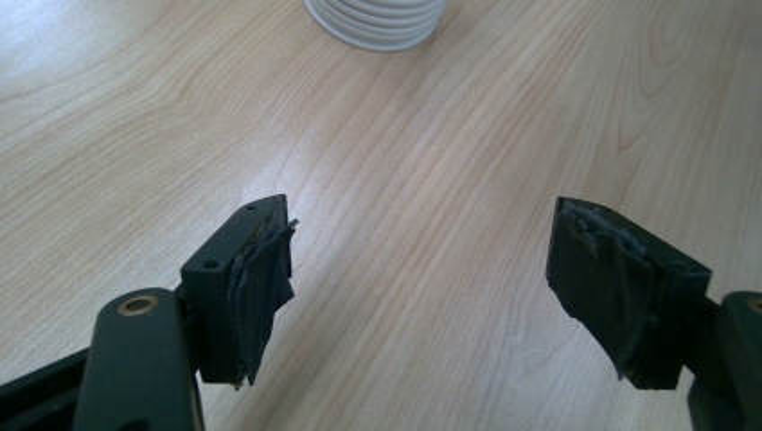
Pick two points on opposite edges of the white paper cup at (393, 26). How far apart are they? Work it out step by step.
Actual span ~ 5.6 cm
Edge pixels: (320, 26), (435, 26)
Span in pixels = 435 - 320 = 115 px
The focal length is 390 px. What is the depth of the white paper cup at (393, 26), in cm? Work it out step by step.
Depth = focal length * actual span / span in pixels = 390 * 5.6 / 115 = 19.0 cm
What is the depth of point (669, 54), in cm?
23.8
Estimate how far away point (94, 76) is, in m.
0.156
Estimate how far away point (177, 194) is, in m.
0.145
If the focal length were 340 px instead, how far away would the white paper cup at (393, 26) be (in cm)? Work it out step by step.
Depth = focal length * actual span / span in pixels = 340 * 5.6 / 115 = 16.6 cm
